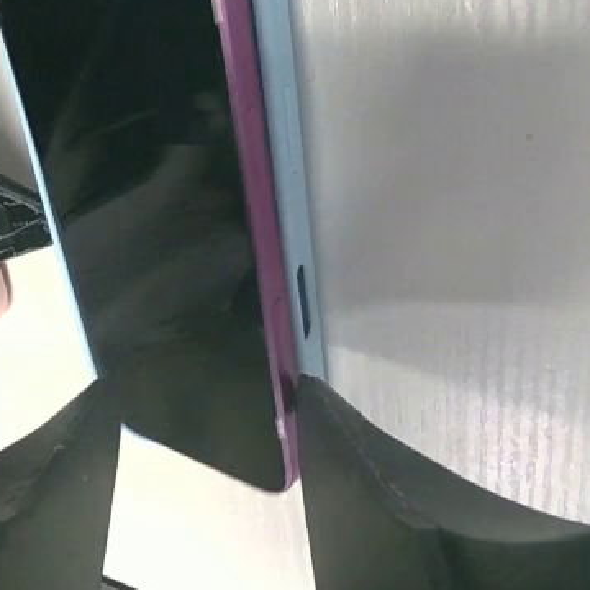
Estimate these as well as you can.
fingertips—the pink-cased phone near <231, 0> distance?
0.08m.
